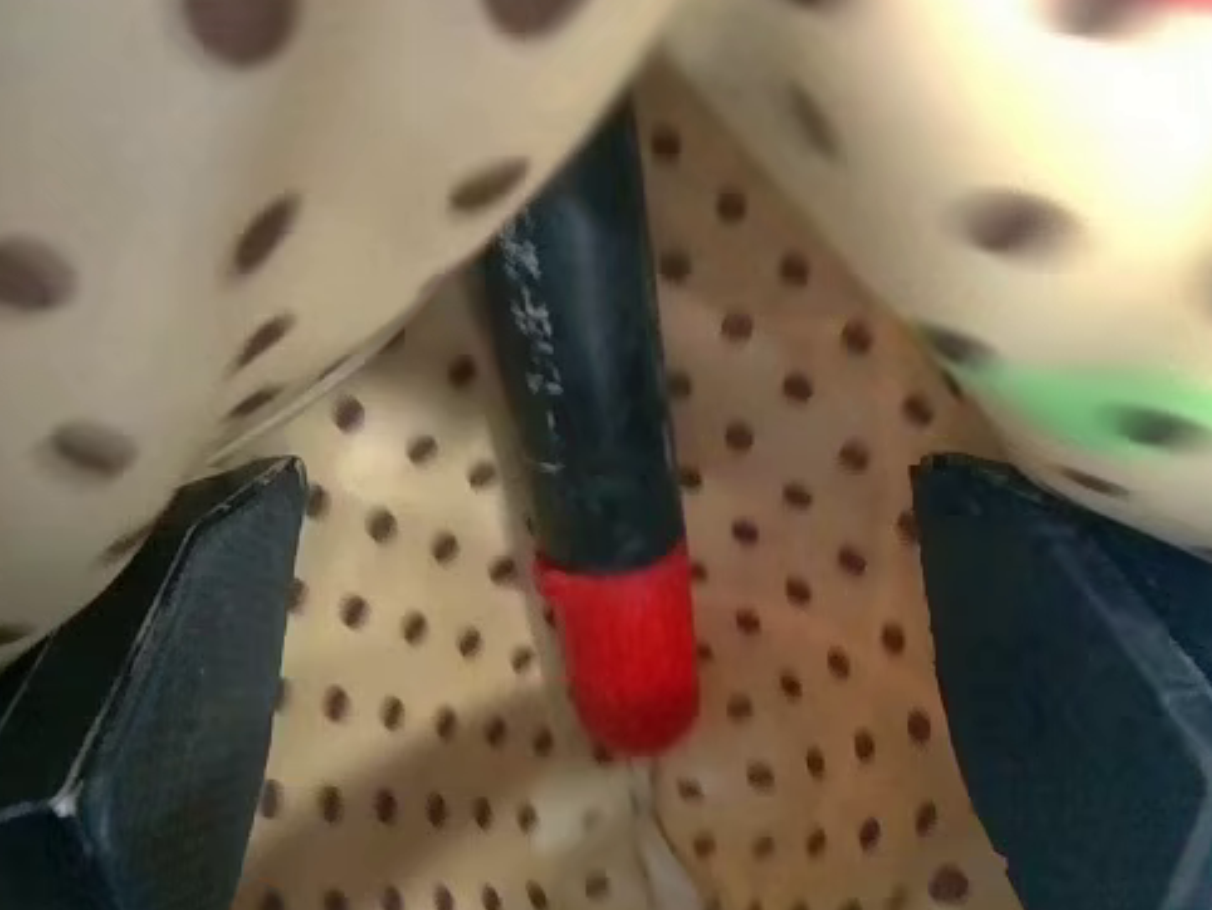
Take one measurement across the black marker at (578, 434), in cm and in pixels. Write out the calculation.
Actual span ≈ 1.6 cm
Opposite edges: (520, 442), (669, 424)
Span in pixels = √((669 − 520)² + (442 − 424)²) = 150 px
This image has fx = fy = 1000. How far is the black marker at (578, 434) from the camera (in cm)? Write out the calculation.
Distance from the camera = focal length × actual span / span in pixels = 1000 × 1.6 / 150 = 10.7 cm
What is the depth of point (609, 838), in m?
0.131
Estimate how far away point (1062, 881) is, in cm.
7.2
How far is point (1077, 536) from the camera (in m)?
0.072
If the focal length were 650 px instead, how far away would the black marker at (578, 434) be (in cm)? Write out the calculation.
Distance from the camera = focal length × actual span / span in pixels = 650 × 1.6 / 150 = 6.9 cm
